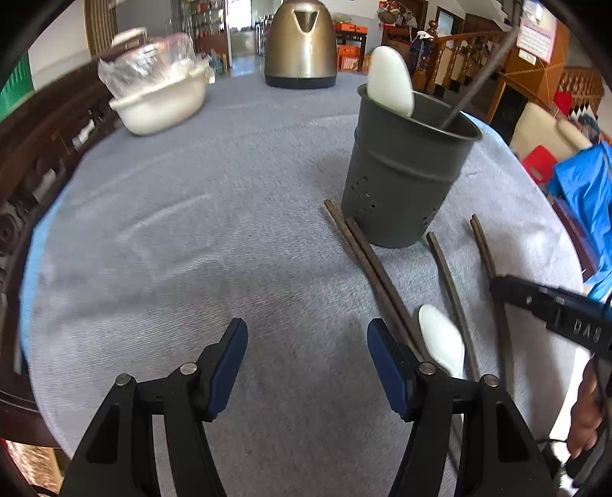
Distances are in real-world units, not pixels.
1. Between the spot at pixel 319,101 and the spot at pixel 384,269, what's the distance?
34.3 centimeters
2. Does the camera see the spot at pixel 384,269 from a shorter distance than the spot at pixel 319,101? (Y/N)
Y
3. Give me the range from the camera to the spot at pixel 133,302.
14.3 centimeters
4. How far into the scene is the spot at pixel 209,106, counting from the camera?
33.9 centimeters
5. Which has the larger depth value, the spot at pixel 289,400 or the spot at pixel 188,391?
the spot at pixel 289,400
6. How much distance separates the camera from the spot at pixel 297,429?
11.0 centimeters
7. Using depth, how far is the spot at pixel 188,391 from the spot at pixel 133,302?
12.4 centimeters
